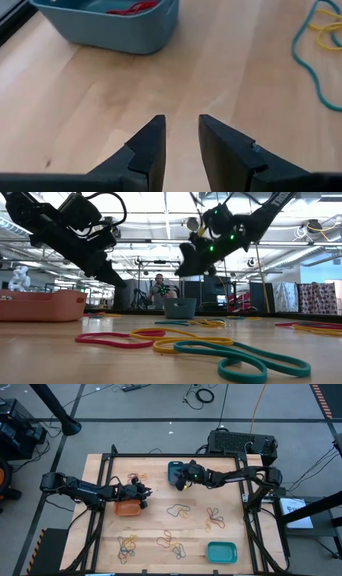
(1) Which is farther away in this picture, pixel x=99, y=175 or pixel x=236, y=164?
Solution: pixel x=236, y=164
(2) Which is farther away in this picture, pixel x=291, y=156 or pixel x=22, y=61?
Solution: pixel x=22, y=61
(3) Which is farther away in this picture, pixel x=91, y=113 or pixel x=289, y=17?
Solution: pixel x=289, y=17
